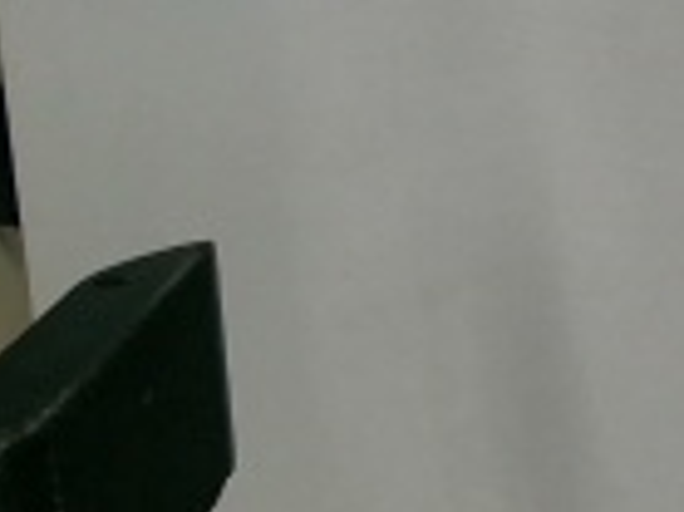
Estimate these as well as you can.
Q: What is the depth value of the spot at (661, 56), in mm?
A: 231 mm
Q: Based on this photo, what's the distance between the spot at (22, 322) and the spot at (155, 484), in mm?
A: 297 mm
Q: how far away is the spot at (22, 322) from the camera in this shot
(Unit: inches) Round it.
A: 15 in
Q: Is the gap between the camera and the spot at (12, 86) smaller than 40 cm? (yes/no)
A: Yes
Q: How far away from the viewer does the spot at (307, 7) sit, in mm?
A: 245 mm
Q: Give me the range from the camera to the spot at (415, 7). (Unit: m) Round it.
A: 0.24 m
